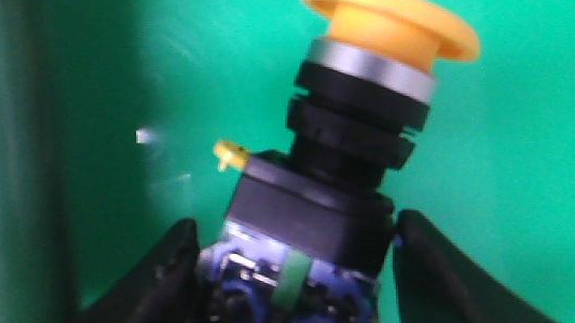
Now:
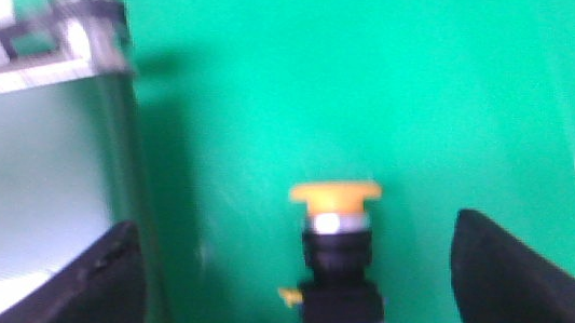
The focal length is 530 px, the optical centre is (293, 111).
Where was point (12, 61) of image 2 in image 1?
out of view
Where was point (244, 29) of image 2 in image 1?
out of view
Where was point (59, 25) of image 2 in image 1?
out of view
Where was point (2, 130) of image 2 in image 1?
out of view
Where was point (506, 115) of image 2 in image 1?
out of view
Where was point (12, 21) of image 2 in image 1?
out of view
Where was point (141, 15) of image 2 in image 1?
out of view
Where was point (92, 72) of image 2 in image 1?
out of view
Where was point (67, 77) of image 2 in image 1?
out of view
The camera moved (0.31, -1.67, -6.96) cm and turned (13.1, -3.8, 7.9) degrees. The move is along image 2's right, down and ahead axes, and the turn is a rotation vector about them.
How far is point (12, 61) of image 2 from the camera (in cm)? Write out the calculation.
Same point in image 1: out of view, so can't triangulate
Depth by eye ~ 17.9 cm
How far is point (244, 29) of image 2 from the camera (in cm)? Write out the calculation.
Same point in image 1: out of view, so can't triangulate
Depth by eye ~ 25.6 cm
